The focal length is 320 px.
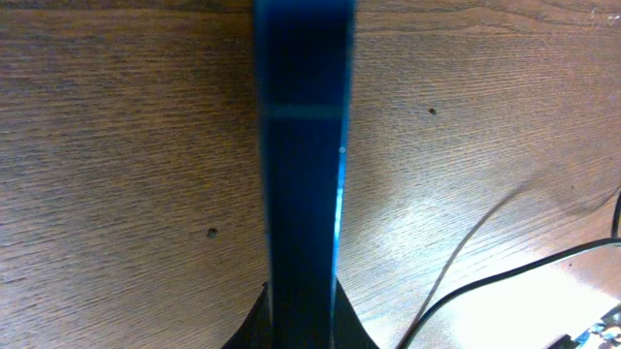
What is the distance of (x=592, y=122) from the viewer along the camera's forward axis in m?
0.224

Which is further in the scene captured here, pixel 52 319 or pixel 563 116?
pixel 563 116

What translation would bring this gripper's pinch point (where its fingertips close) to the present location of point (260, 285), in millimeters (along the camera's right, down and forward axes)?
(-21, 14, 39)

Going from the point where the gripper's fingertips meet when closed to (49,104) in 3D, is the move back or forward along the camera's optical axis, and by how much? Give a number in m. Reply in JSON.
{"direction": "back", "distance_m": 0.020}

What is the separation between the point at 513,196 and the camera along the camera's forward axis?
21.3 cm

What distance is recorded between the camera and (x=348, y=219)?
143mm

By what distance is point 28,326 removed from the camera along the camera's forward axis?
95 millimetres

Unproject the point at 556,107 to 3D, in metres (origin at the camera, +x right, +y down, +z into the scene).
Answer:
(0.150, -0.042, 0.190)

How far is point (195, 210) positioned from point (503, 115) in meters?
0.161

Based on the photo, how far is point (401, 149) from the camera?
0.462 ft

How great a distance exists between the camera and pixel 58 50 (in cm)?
7.2

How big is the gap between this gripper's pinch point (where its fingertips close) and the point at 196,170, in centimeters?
5.0

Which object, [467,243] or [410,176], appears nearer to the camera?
[410,176]

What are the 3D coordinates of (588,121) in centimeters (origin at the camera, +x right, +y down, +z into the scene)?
(19.6, -3.8, 22.0)

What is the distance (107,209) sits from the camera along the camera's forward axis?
92 millimetres

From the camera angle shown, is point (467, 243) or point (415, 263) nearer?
point (415, 263)

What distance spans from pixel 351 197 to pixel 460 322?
0.204 metres

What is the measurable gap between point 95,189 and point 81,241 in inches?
0.70

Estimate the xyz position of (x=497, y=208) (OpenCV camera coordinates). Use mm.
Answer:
(125, 23, 209)

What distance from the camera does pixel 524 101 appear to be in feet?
0.563

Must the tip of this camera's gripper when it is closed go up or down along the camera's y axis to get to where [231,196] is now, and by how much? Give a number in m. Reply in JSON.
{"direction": "up", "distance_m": 0.026}

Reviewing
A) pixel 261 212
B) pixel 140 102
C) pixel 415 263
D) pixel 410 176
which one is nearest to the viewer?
pixel 140 102

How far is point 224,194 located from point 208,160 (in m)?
0.014

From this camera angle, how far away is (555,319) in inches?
17.46

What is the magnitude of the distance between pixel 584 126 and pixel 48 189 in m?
0.301

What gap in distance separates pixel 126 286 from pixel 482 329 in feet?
1.061

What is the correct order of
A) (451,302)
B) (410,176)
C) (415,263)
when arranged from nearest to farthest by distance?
(410,176) → (415,263) → (451,302)
